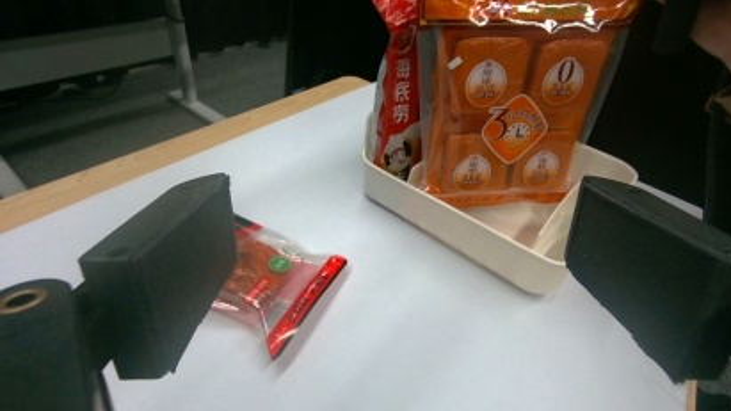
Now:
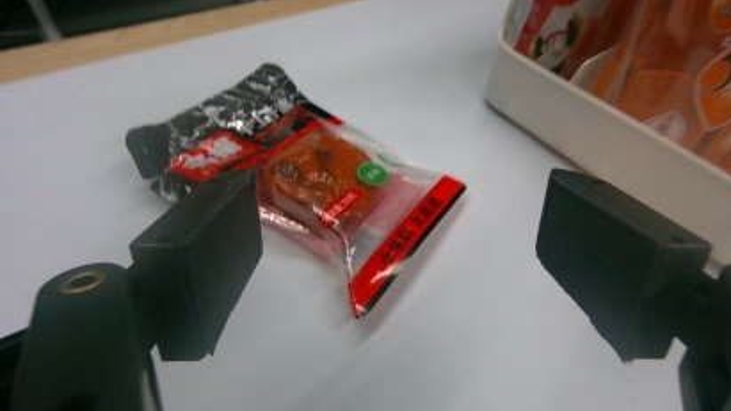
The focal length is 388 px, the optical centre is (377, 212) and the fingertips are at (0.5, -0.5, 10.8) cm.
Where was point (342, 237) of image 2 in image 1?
[259, 310]
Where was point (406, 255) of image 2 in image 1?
[303, 315]
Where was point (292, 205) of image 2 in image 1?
[226, 293]
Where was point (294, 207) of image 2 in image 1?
[227, 294]
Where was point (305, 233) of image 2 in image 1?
[236, 311]
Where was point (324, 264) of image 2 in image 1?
[251, 329]
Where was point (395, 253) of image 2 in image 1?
[296, 314]
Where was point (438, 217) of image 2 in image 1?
[326, 286]
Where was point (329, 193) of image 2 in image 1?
[250, 281]
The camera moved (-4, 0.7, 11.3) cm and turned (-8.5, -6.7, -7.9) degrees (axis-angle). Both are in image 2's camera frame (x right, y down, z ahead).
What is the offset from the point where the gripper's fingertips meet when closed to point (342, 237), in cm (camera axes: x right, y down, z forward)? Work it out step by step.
Same point in image 1: (259, 310)
Lens distortion: small
Corrected for the turn = (259, 310) rotated by (8.5, 6.7, 7.9) degrees = (301, 236)
Disparity in x = 301 - 342 = -41 px
Pixels from centre = 301 - 377 = -76 px
Depth = (focal length * move right - pixels from centre * move ahead) / disparity = (388 * (-4) - (-76) * 11.3) / (-41) = (-1552 - (-858.8)) / (-41) = -693.2 / (-41) = 16.9 cm
Right of the camera = (x - centre x) * depth / focal length = (342 - 377) * 16.9 / 388 = -1.5 cm
Down from the camera = (y - centre y) * depth / focal length = (237 - 212) * 16.9 / 388 = 1.1 cm
From the fingertips = (right, down, depth) - fingertips = (-1.5, 1.1, 16.9) - (0.5, -0.5, 10.8) = (-2.0, 1.6, 6.1) cm
Between the fingers? no
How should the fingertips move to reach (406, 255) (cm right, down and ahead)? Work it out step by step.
Same point in image 1: (303, 315)
Lens distortion: small
Corrected for the turn = (303, 315) rotated by (8.5, 6.7, 7.9) degrees = (341, 247)
Disparity in x = 341 - 406 = -65 px
Pixels from centre = 341 - 377 = -36 px
Depth = (focal length * move right - pixels from centre * move ahead) / disparity = (388 * (-4) - (-36) * 11.3) / (-65) = (-1552 - (-406.8)) / (-65) = -1145.2 / (-65) = 17.6 cm
Right of the camera = (x - centre x) * depth / focal length = (406 - 377) * 17.6 / 388 = 1.3 cm
Down from the camera = (y - centre y) * depth / focal length = (255 - 212) * 17.6 / 388 = 2.0 cm
From the fingertips = (right, down, depth) - fingertips = (1.3, 2.0, 17.6) - (0.5, -0.5, 10.8) = (0.8, 2.5, 6.8) cm
Between the fingers? no
